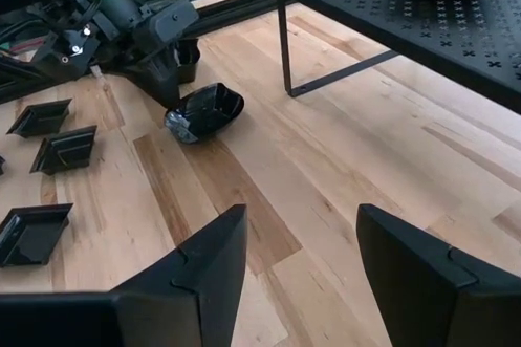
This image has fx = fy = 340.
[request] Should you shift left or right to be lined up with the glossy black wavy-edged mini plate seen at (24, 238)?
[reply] left
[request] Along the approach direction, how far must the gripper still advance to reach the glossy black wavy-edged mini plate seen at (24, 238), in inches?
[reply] 6.4 in
